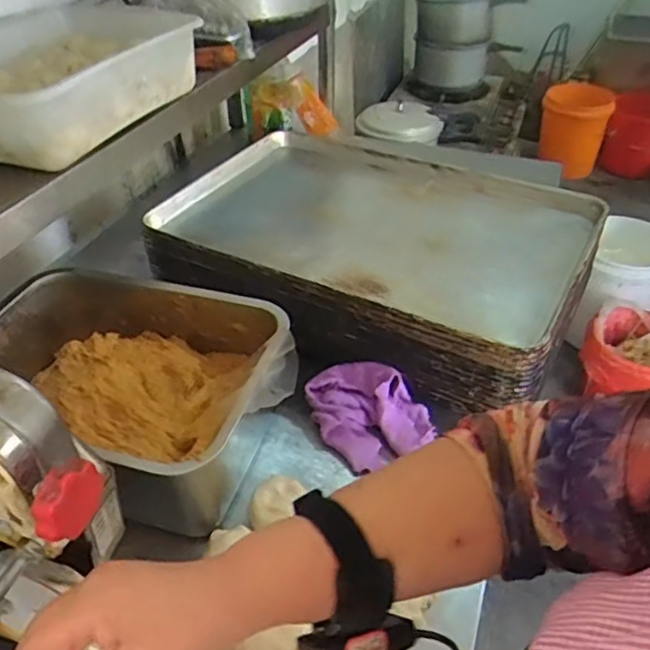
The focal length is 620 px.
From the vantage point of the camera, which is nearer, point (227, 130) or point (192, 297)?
point (192, 297)

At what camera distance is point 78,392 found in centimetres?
67.9

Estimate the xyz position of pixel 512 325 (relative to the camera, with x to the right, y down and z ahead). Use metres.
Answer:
(0.230, 0.001, 0.762)

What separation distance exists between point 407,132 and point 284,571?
1952 millimetres

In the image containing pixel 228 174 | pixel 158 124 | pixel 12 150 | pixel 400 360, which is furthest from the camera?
pixel 158 124

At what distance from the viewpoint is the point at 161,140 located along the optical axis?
1.301 metres

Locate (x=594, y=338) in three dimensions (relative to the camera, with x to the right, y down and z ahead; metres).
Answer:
(0.796, 0.039, 1.834)

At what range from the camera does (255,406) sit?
1.962ft

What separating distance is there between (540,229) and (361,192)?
0.984ft

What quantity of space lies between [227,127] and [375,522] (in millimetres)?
1339

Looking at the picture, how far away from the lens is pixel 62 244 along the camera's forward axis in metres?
1.135

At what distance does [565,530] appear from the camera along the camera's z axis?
0.343 metres

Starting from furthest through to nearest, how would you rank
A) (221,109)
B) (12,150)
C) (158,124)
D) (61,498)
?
(221,109) → (158,124) → (12,150) → (61,498)

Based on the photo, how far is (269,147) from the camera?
115.0cm

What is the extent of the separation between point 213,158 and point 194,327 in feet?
2.845

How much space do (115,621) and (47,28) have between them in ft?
2.950

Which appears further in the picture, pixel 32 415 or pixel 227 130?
pixel 227 130

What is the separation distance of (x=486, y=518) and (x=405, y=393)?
44.9cm

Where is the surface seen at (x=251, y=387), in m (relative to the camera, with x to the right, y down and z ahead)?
(-0.071, 0.061, 0.606)

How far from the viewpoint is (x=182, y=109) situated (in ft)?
4.357

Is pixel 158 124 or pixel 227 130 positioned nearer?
pixel 158 124

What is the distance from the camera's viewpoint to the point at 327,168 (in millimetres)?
1134

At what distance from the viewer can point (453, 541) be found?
362 millimetres
